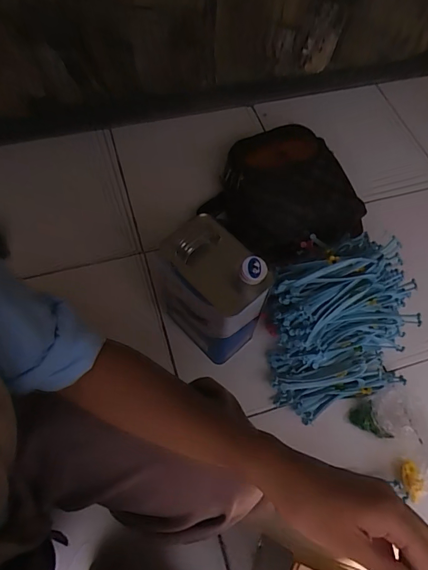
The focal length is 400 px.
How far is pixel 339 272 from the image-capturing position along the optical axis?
26.79 inches

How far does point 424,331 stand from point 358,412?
0.234m

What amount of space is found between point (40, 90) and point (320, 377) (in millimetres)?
842

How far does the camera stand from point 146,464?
0.344 metres

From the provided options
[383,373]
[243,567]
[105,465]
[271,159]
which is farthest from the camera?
[271,159]

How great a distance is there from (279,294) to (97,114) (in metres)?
0.620

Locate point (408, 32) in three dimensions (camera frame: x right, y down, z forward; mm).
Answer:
(509, -659, 1040)

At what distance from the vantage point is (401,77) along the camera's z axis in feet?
3.709

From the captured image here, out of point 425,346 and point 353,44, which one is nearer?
point 425,346

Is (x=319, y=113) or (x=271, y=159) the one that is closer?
(x=271, y=159)

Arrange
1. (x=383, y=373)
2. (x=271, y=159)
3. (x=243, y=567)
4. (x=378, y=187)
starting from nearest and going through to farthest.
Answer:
(x=243, y=567) < (x=383, y=373) < (x=271, y=159) < (x=378, y=187)

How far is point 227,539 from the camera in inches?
24.72

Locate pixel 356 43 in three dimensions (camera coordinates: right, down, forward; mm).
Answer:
(365, -620, 1024)

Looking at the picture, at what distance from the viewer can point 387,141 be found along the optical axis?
999 mm

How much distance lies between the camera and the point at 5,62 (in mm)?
815

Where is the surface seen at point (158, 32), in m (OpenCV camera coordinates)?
(-0.120, -0.546, 0.861)

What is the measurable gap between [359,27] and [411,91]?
0.233 metres

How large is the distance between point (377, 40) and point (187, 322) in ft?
2.954

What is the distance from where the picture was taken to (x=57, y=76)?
2.816ft

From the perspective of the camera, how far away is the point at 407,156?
39.03 inches

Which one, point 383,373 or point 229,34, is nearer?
point 383,373

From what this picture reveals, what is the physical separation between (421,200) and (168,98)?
66.0cm

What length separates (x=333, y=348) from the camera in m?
0.723
